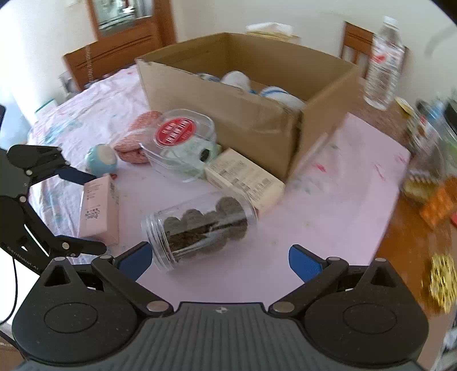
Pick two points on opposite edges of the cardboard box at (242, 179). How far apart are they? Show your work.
Real size ≈ 8.3 cm
Endpoints: (213, 160), (276, 202)
Apparent size = √((276 - 213)² + (202 - 160)²) = 76 px
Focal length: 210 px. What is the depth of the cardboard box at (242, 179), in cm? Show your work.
Distance = focal length · real size / apparent size = 210 · 8.3 / 76 = 22.9 cm
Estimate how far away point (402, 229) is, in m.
0.19
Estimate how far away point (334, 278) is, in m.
0.07
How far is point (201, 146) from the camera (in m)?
0.21
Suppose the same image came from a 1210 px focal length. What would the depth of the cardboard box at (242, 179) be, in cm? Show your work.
Distance = focal length · real size / apparent size = 1210 · 8.3 / 76 = 132.1 cm
